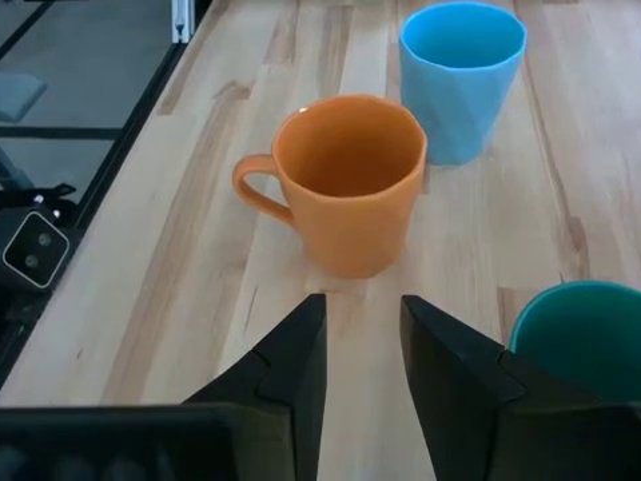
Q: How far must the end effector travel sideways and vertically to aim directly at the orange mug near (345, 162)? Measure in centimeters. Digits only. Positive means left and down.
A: (0.3, -0.2)
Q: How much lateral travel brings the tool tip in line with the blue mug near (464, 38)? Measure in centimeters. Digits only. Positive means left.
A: -9.0
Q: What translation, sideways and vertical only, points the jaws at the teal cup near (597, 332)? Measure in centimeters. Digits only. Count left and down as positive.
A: (-10.8, 5.1)
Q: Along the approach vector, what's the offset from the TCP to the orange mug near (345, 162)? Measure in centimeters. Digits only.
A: 19.8
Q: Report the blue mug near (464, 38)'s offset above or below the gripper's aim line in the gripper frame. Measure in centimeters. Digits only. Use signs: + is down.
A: -8.5
